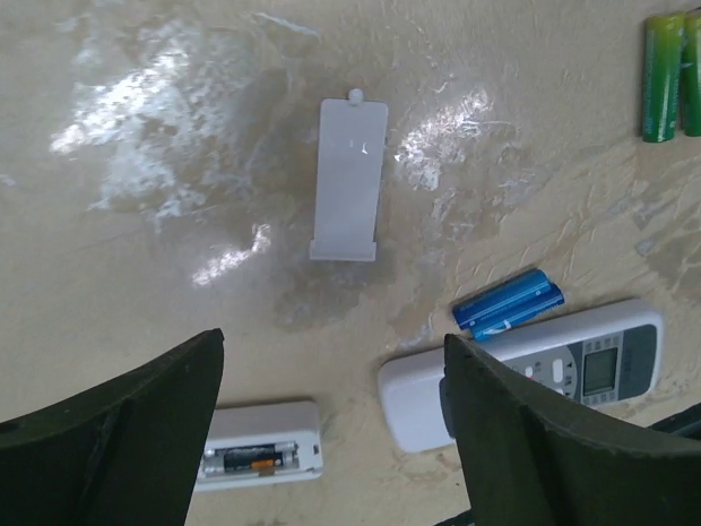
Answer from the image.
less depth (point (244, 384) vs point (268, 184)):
point (268, 184)
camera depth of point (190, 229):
7 in
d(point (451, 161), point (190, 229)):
4 in
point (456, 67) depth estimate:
6 in
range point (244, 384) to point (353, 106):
5 in
